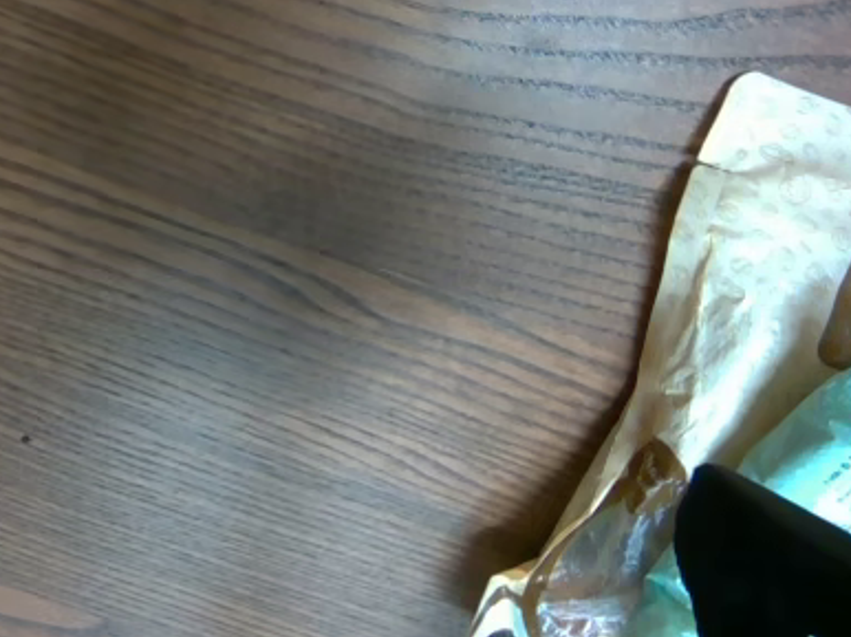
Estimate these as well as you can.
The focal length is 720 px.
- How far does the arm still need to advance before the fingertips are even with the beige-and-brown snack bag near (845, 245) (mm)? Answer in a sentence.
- Moving straight along its axis, the tool tip reaches the level of the beige-and-brown snack bag near (845, 245) after 97 millimetres.
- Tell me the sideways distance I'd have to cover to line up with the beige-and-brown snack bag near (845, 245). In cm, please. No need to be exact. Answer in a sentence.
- The side-to-side move that centers the gripper on the beige-and-brown snack bag near (845, 245) is 14 centimetres right.
